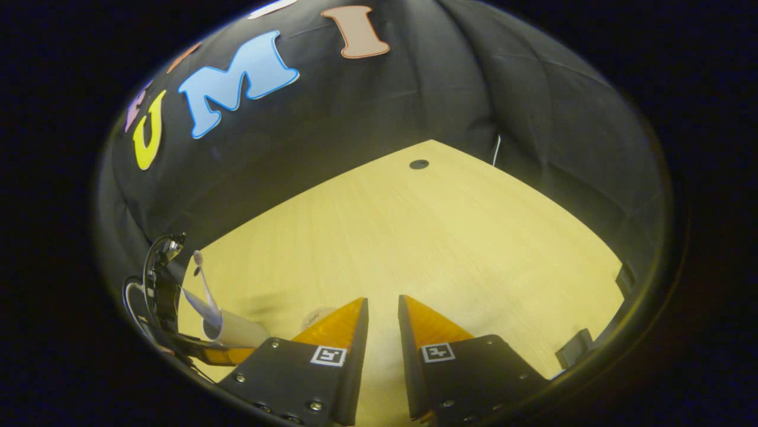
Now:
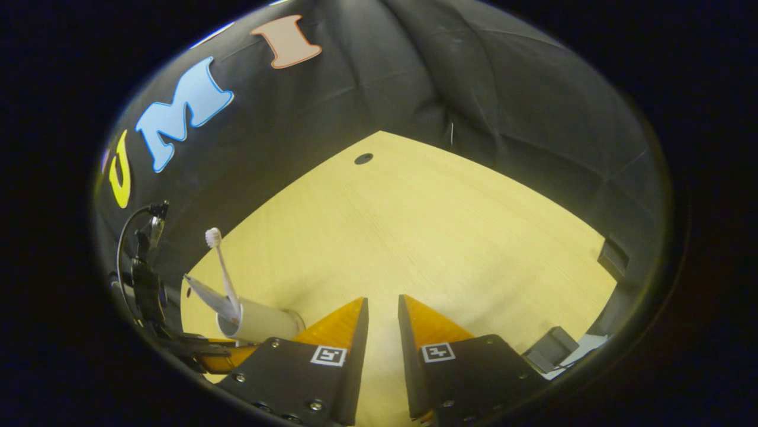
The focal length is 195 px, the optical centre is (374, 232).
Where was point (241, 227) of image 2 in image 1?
[275, 211]
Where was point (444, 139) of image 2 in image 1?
[489, 158]
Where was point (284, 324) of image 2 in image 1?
hidden
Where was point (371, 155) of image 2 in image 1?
[425, 161]
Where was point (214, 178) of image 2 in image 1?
[257, 155]
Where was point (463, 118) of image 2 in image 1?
[512, 141]
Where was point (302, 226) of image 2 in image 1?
[353, 219]
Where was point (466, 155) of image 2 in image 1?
[509, 175]
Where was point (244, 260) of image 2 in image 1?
[277, 245]
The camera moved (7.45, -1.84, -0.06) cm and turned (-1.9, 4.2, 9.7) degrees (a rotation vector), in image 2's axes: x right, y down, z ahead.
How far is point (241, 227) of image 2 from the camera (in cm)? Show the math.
In image 1: (275, 211)
Lens distortion: too large to triangulate
Estimated depth ≈ 53.7 cm
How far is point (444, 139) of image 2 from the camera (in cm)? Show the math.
In image 1: (489, 158)
Lens distortion: too large to triangulate
Estimated depth ≈ 62.5 cm
